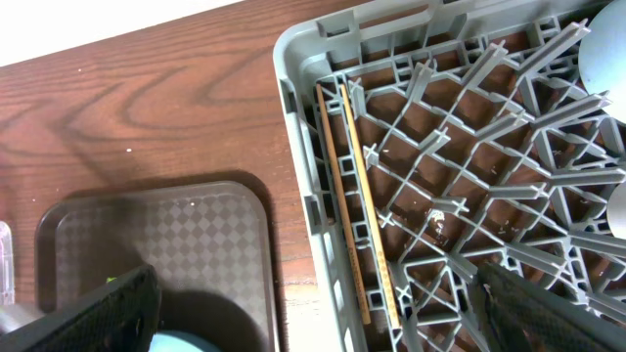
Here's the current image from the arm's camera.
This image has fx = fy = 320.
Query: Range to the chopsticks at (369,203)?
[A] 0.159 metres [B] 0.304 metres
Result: [B] 0.304 metres
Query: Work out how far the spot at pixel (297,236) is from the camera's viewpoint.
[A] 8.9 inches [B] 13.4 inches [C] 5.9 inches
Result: [B] 13.4 inches
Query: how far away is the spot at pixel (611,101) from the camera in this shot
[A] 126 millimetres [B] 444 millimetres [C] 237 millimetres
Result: [C] 237 millimetres
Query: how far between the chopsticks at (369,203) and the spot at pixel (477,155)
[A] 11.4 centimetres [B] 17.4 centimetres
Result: [A] 11.4 centimetres
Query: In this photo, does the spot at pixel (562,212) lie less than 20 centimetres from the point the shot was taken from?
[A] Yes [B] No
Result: [B] No
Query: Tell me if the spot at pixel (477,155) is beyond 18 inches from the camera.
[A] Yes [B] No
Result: [B] No
